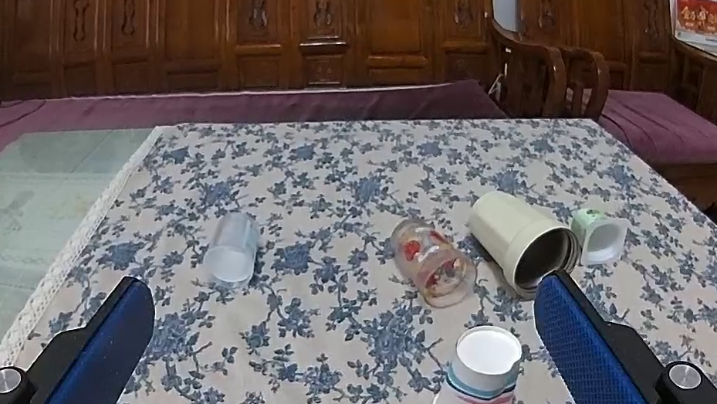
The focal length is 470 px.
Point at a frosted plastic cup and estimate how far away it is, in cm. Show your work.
Pixel: (231, 248)
Opposite edges: (208, 244), (257, 254)
Apparent span = √((257 − 208)² + (254 − 244)²) = 50 px
True span ≈ 5.8 cm
Depth = focal length × true span ÷ apparent span = 470 × 5.8 ÷ 50 = 54.5 cm
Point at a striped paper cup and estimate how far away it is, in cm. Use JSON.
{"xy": [477, 385], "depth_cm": 31.4}
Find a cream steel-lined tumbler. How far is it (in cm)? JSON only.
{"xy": [522, 244], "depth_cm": 47.1}
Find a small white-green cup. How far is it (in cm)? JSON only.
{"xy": [598, 235], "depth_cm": 53.7}
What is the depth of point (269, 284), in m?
0.532
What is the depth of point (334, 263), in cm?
57.1
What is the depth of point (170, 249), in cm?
58.5
